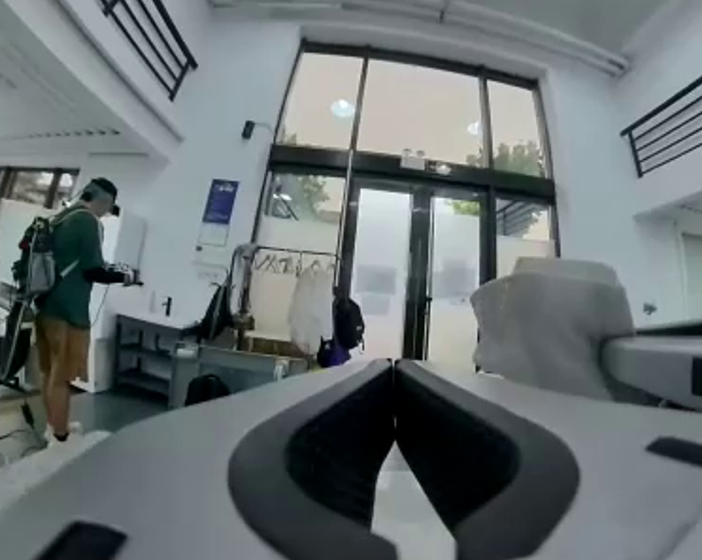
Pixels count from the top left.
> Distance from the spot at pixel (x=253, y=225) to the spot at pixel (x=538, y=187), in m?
3.34
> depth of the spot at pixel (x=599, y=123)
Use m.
2.69
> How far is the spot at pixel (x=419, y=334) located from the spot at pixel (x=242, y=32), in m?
4.28
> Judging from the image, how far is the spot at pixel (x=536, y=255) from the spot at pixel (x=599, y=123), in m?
2.27
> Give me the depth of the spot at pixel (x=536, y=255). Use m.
2.92
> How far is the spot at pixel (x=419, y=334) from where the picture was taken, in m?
2.91
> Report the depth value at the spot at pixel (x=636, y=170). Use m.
2.59
